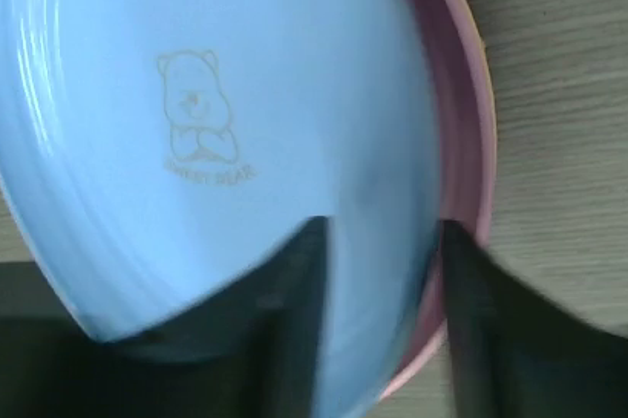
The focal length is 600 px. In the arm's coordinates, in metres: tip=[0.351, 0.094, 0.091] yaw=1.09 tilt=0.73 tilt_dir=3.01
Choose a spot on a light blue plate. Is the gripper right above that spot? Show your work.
Light blue plate: pixel (195, 58)
Going straight down, the gripper lands at: (412, 201)
Gap right in the picture ≈ -0.076 m
Gap up in the picture ≈ 0.039 m
Picture right, in the arm's axes = (cos(yaw), sin(yaw)) = (cos(1.09), sin(1.09)) = (0.462, 0.887)
Picture up, in the arm's axes = (-sin(yaw), cos(yaw)) = (-0.887, 0.462)
Move = gap right × picture right + gap up × picture up = -0.076 × (0.462, 0.887) + 0.039 × (-0.887, 0.462) = (-0.070, -0.049) m
New position = tip + move = (0.351, 0.094) + (-0.070, -0.049) = (0.281, 0.045) m
Length of the move = √((-0.070)² + (-0.049)²) = 0.085 m
Lined up (within 0.02 m)? 0.085 ≥ 0.02, so no
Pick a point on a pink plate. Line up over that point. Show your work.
Pink plate: pixel (454, 45)
Going straight down, the gripper lands at: (412, 201)
Gap right in the picture ≈ 0.014 m
Gap up in the picture ≈ 0.045 m
Picture right, in the arm's axes = (cos(yaw), sin(yaw)) = (cos(1.09), sin(1.09)) = (0.462, 0.887)
Picture up, in the arm's axes = (-sin(yaw), cos(yaw)) = (-0.887, 0.462)
Move = gap right × picture right + gap up × picture up = 0.014 × (0.462, 0.887) + 0.045 × (-0.887, 0.462) = (-0.033, 0.033) m
New position = tip + move = (0.351, 0.094) + (-0.033, 0.033) = (0.318, 0.127) m
Length of the move = √((-0.033)² + 0.033²) = 0.047 m
Lined up before moving (within 0.02 m)? 0.047 ≥ 0.02, so no
